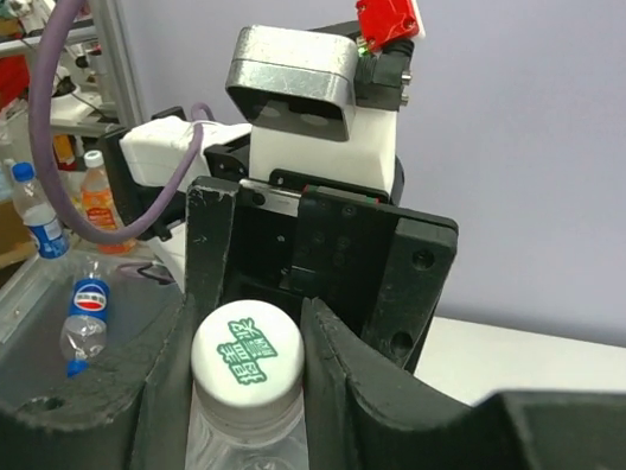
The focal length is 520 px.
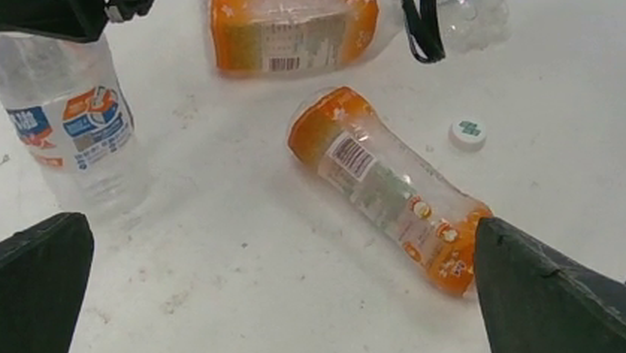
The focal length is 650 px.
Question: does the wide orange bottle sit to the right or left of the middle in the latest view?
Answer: Right

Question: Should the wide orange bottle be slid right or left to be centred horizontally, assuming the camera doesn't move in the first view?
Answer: Right

